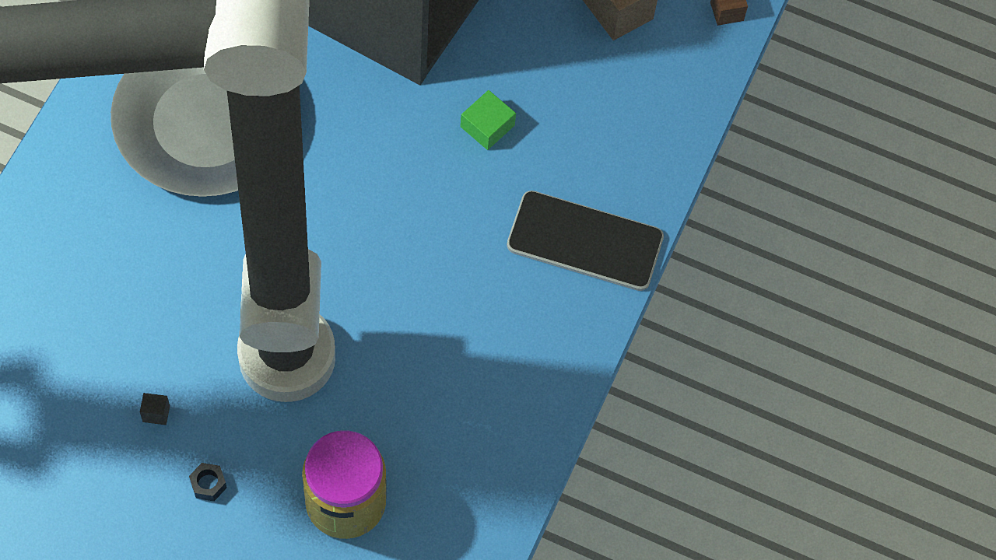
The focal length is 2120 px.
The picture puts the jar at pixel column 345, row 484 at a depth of 2.0 m.
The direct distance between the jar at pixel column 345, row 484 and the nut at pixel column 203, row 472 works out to 0.2 m.
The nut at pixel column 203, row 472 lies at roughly 2.1 m from the camera.
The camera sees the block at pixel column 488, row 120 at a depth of 2.3 m.
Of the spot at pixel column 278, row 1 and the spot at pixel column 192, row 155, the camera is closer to the spot at pixel column 278, row 1.
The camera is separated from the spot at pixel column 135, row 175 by 2.2 m.
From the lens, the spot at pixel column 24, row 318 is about 2.2 m away.
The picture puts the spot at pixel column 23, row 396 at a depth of 2.1 m.
